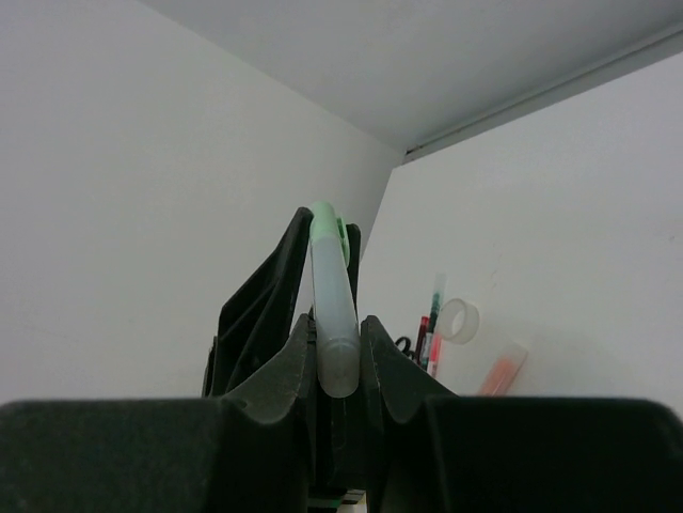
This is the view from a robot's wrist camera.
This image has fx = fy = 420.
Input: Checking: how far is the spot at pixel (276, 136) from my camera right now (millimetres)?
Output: The spot at pixel (276, 136) sits about 819 millimetres away.
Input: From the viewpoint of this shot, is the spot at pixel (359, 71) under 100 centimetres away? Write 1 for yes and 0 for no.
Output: 1
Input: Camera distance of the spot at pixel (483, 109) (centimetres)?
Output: I'd estimate 66.6 centimetres.
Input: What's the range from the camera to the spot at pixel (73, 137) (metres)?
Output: It's about 0.675 metres away.
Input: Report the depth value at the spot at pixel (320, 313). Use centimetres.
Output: About 13.4 centimetres from the camera.
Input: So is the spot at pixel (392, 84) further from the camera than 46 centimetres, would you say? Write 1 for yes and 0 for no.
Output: 1
